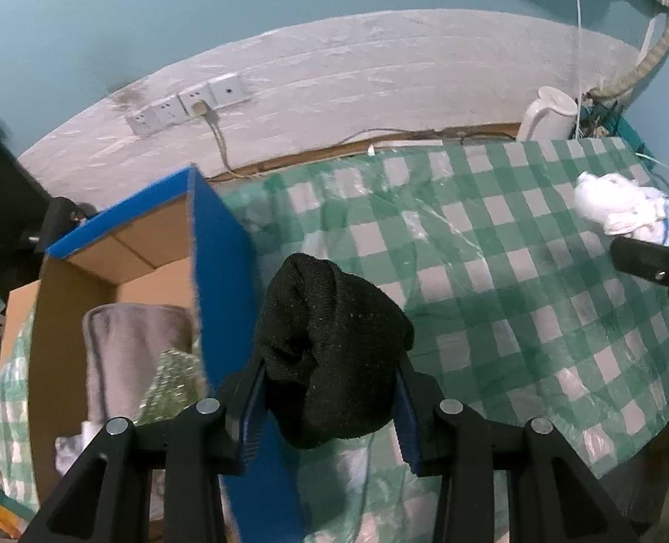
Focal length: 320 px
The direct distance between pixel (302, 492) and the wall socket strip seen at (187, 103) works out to 31.8in.
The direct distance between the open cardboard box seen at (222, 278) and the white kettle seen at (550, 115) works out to 31.4in.
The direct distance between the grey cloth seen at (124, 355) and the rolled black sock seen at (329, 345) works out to 8.9in.
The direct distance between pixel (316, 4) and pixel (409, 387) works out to 27.7in.
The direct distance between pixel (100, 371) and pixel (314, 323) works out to 9.5in.
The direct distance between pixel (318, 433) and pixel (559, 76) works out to 41.9in.
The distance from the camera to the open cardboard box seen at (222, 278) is 8.6in.
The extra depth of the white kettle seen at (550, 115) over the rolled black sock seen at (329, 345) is 18.6in.
